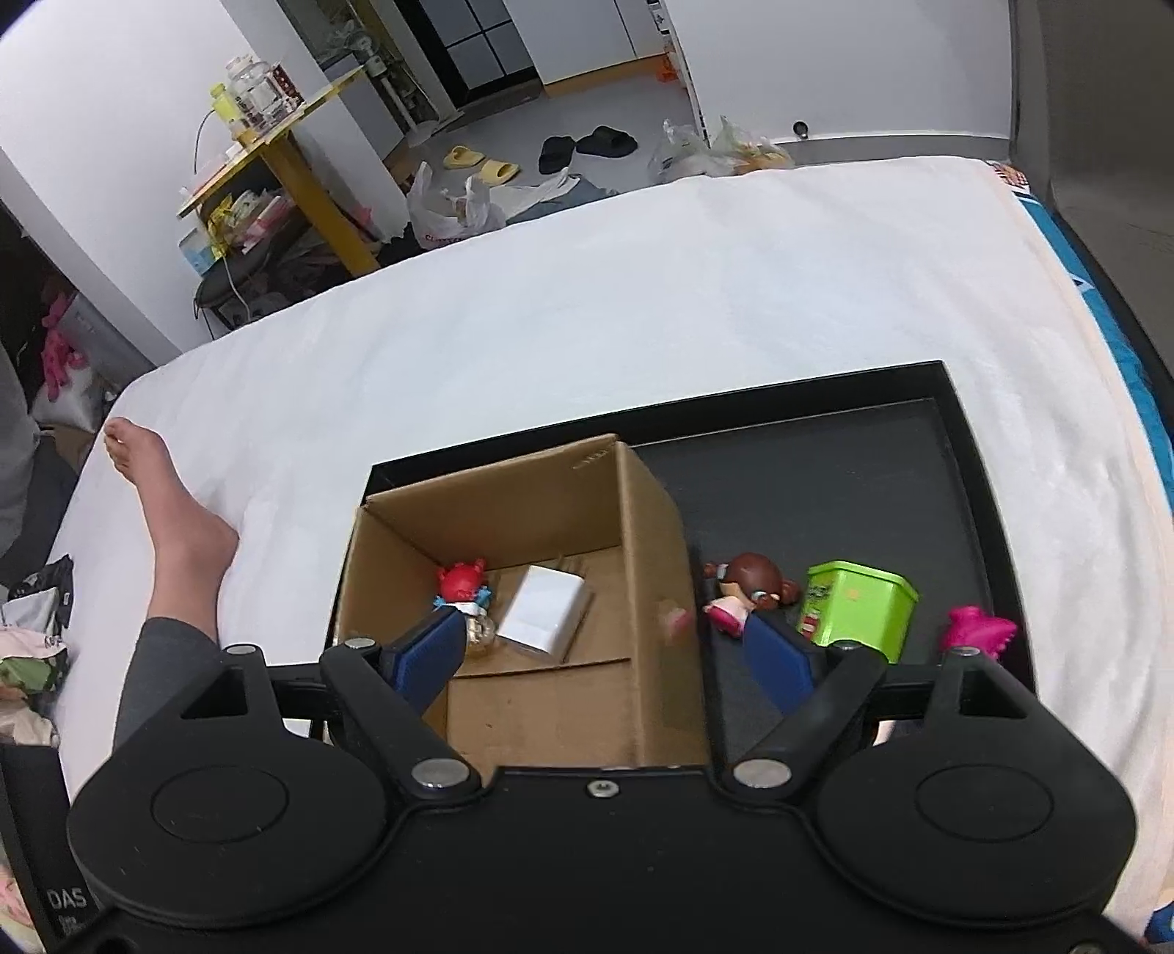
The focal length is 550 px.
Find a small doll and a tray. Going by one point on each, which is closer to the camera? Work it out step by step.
Small doll: at (752, 584), depth ≈ 25.1 cm
Tray: at (862, 468), depth ≈ 28.5 cm
Comparison: 25.1 < 28.5
Answer: small doll
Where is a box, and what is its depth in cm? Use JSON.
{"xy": [646, 697], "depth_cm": 17.8}
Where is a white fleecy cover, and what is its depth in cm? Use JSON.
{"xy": [695, 286], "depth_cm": 41.9}
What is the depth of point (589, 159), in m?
1.519
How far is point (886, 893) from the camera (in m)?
0.035
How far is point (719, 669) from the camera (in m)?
0.260
